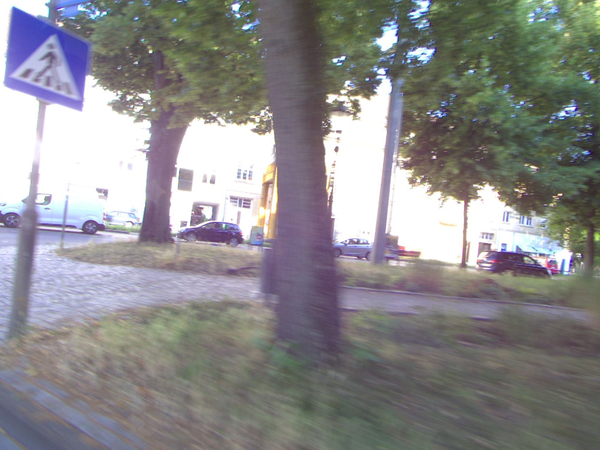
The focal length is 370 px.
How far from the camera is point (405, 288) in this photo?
8172mm

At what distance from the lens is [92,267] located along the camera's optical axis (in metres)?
7.52

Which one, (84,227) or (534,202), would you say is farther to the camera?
(84,227)

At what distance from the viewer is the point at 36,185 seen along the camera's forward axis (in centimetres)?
3333

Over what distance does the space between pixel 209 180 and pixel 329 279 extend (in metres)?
36.4

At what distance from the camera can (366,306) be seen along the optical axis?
18.5 feet

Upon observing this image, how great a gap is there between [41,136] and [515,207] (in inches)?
1436

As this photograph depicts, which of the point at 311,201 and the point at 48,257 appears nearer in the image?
the point at 311,201

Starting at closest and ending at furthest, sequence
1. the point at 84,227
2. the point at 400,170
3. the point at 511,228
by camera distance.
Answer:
1. the point at 400,170
2. the point at 84,227
3. the point at 511,228

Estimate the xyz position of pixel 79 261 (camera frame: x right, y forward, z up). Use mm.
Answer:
(-4933, 8183, -775)

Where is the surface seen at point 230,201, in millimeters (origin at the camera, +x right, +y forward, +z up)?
(-7281, 38612, 2335)

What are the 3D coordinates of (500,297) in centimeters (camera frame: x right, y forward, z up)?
(439, 811, -154)

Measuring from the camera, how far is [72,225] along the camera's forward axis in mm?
18555

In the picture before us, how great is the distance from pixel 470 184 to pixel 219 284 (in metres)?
10.1

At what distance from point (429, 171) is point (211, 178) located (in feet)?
109

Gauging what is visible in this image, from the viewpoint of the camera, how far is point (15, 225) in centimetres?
1720

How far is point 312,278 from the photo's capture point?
9.63 ft

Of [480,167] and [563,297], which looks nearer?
[563,297]

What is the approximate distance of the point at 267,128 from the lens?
3.13 metres

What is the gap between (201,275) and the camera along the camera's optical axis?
303 inches

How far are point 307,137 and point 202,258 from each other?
662cm

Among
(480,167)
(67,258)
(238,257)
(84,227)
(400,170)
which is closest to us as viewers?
(67,258)

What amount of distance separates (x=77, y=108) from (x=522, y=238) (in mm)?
56666
